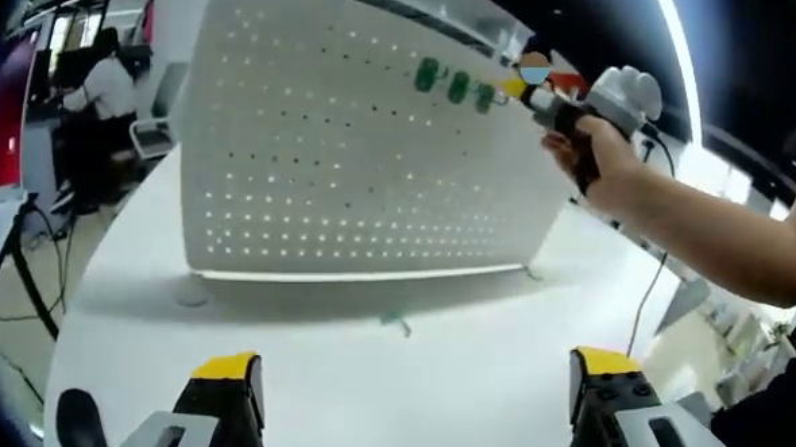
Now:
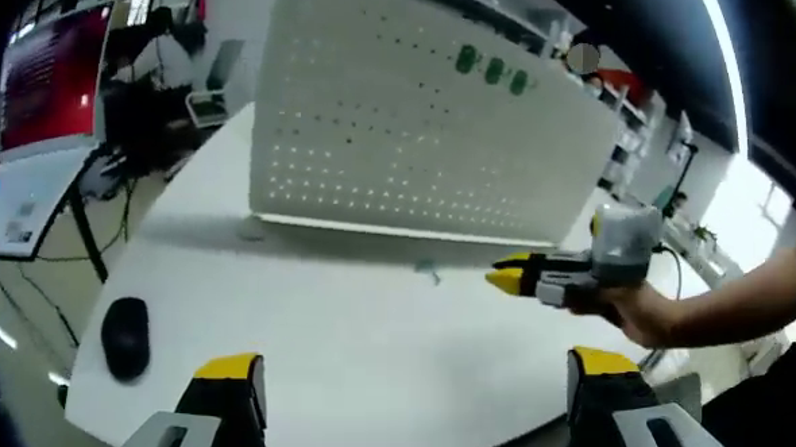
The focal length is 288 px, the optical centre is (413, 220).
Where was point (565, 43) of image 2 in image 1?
[515, 51]
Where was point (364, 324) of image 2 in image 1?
[336, 399]
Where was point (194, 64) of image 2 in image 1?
[139, 89]
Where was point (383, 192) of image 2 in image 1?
[337, 237]
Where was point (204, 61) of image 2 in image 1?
[149, 86]
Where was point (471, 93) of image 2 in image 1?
[433, 115]
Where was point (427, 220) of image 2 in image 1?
[388, 261]
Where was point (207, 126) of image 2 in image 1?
[152, 156]
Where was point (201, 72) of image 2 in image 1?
[146, 98]
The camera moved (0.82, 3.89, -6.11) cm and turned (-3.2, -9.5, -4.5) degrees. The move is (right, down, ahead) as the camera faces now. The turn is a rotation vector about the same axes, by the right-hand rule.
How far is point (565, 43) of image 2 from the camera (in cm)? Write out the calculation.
In image 1: (515, 51)
Lens distortion: too large to triangulate
Estimated depth ≈ 225.8 cm
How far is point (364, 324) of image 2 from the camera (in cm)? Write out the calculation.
In image 1: (336, 399)
Lens distortion: too large to triangulate
Estimated depth ≈ 32.9 cm
